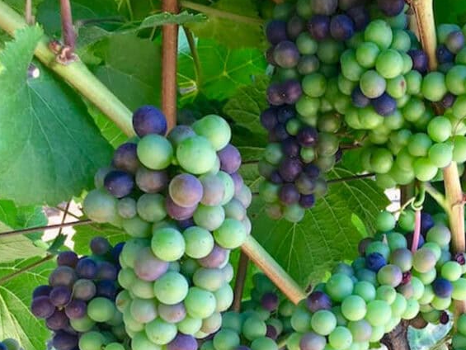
### Work out how far the large lobed leaf at x=33, y=131 is from the camera's viewpoint. Round it. Reply in plain English.
The depth is 59 cm.

### How far from the grape bunch at x=172, y=228 is the large lobed leaf at x=33, y=131? Round it. Reply in plain English.
It's about 10 cm.

### How far does the grape bunch at x=172, y=228 lie from the point of view of this shot? Round it. Reply in plain English.
56 cm or so.

